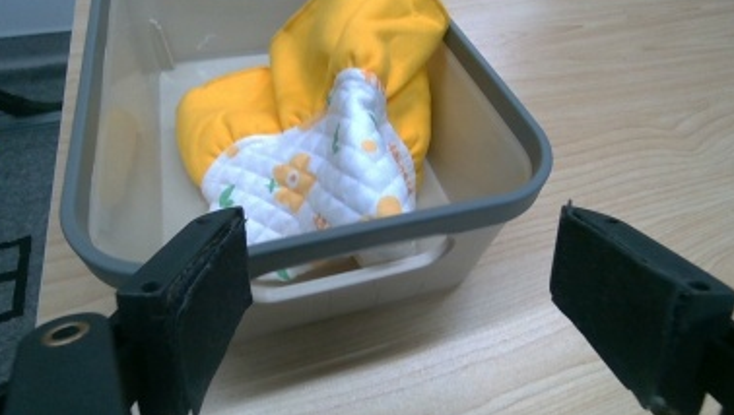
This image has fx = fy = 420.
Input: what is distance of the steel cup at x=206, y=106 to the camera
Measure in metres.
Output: not in the image
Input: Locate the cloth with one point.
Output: x=334, y=121
